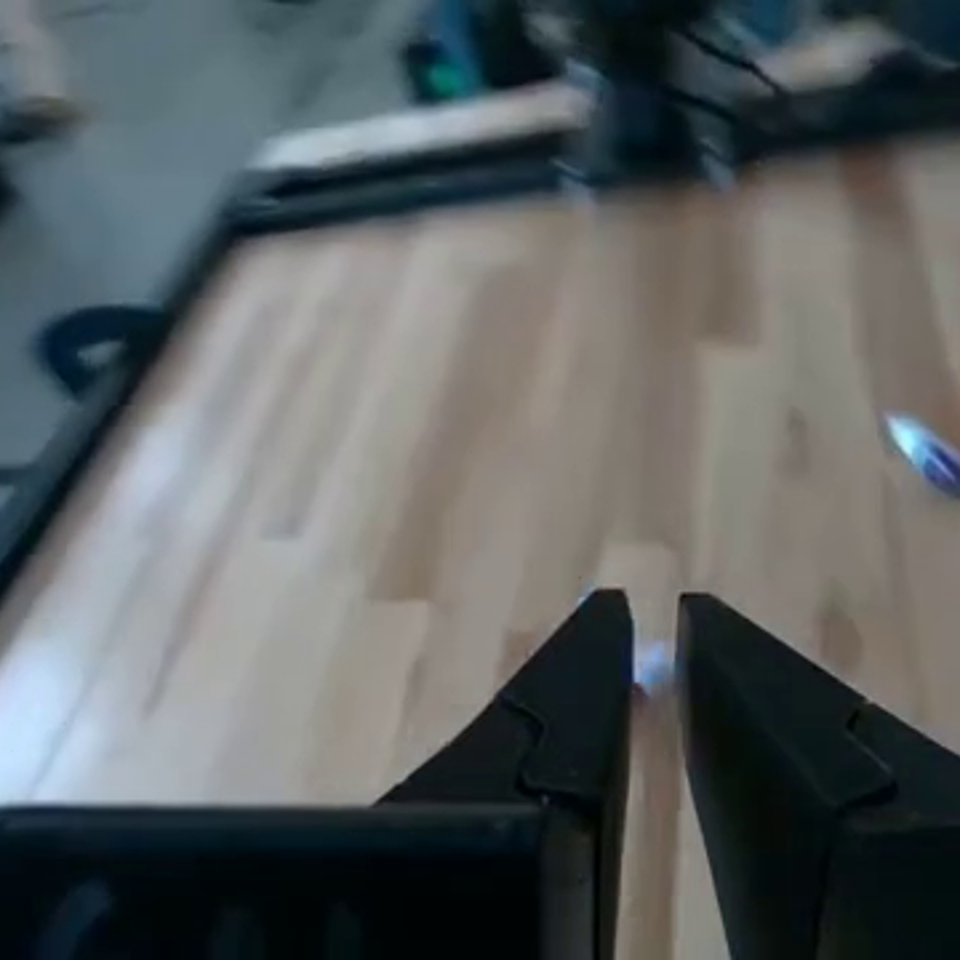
up/down move to align with the tiny whitish-blue bottle at pixel (654, 665) (tool frame) = 139 mm down.
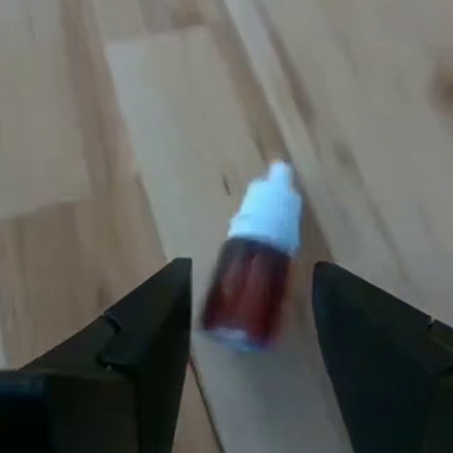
up/down move to align with the small food coloring bottle at pixel (249, 278) (tool frame) = 4 mm up.
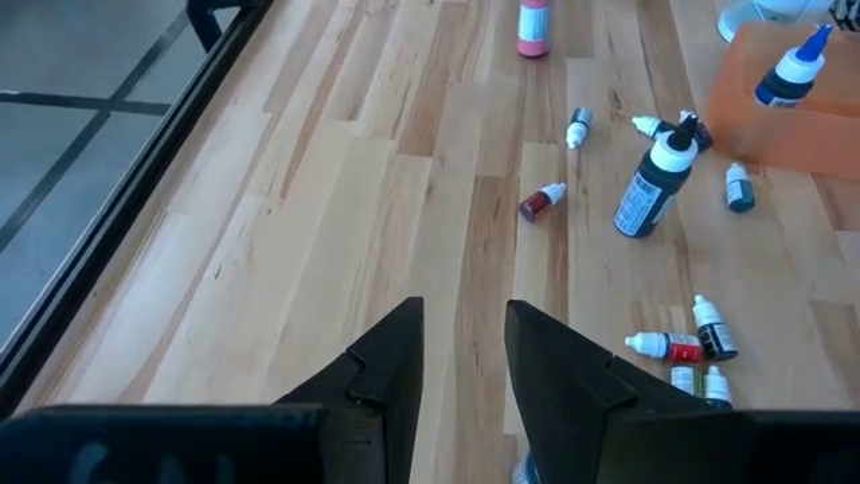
up/down move to align with the blue bottle at pixel (793, 74) (tool frame) = 67 mm up.
